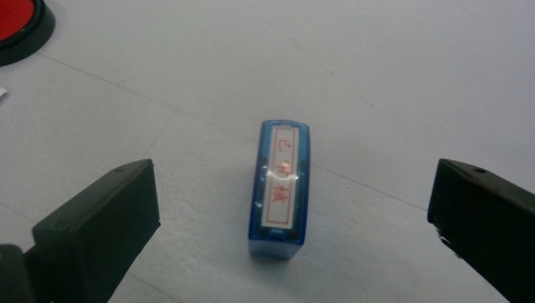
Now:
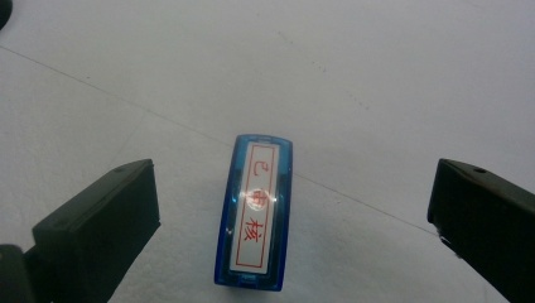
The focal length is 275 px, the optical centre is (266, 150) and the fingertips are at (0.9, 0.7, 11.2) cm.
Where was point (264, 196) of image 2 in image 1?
[288, 167]
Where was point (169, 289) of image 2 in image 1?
[200, 263]
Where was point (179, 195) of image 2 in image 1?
[206, 182]
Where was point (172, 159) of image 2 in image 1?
[198, 151]
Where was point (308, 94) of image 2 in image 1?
[319, 92]
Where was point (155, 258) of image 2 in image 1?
[187, 236]
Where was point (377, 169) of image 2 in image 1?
[383, 158]
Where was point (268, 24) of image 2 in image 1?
[280, 32]
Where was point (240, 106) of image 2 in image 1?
[258, 104]
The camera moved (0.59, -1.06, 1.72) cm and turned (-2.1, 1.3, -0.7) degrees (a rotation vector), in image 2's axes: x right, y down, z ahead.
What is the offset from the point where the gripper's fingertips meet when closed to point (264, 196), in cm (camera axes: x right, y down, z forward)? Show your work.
In image 1: (288, 167)
Lens distortion: small
Without the rotation = (288, 167) rotated by (2.1, -1.3, 0.7) degrees = (282, 157)
Shift in y = 157 - 196 = -39 px
Pixels from centre = 157 - 150 = 7 px
Depth = (focal length · move down - pixels from centre · move ahead) / shift = (275 · (-1.06) - 7 · 1.72) / (-39) = (-291.5 - 12.04) / (-39) = -303.54 / (-39) = 7.8 cm
Right of the camera = (x - centre x) · depth / focal length = (264 - 266) · 7.8 / 275 = -0.1 cm
Down from the camera = (y - centre y) · depth / focal length = (196 - 150) · 7.8 / 275 = 1.3 cm
From the fingertips = (right, down, depth) - fingertips = (-0.1, 1.3, 7.8) - (0.9, 0.7, 11.2) = (-1.0, 0.6, -3.4) cm
Between the fingers? maybe
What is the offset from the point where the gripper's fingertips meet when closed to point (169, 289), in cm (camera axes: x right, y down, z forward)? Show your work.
In image 1: (200, 263)
Lens distortion: small
Without the rotation = (200, 263) rotated by (2.1, -1.3, 0.7) degrees = (193, 251)
Shift in y = 251 - 289 = -38 px
Pixels from centre = 251 - 150 = 101 px
Depth = (focal length · move down - pixels from centre · move ahead) / shift = (275 · (-1.06) - 101 · 1.72) / (-38) = (-291.5 - 173.72) / (-38) = -465.22 / (-38) = 12.2 cm
Right of the camera = (x - centre x) · depth / focal length = (169 - 266) · 12.2 / 275 = -4.3 cm
Down from the camera = (y - centre y) · depth / focal length = (289 - 150) · 12.2 / 275 = 6.2 cm
From the fingertips = (right, down, depth) - fingertips = (-4.3, 6.2, 12.2) - (0.9, 0.7, 11.2) = (-5.2, 5.5, 1.0) cm
Between the fingers? no
